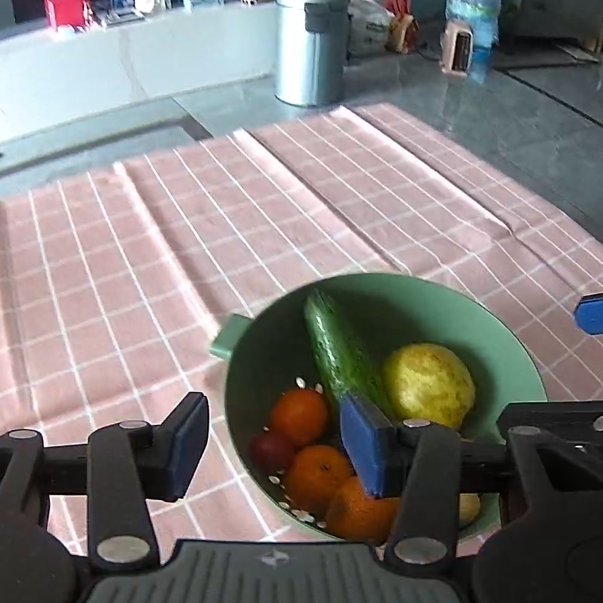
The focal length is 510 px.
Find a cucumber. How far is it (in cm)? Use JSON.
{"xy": [344, 366], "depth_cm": 30.8}
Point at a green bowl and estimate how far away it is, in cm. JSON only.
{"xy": [393, 311], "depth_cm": 35.4}
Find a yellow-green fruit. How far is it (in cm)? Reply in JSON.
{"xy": [427, 381], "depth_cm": 30.6}
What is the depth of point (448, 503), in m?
0.071
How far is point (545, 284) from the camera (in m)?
0.460
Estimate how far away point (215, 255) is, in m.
0.483
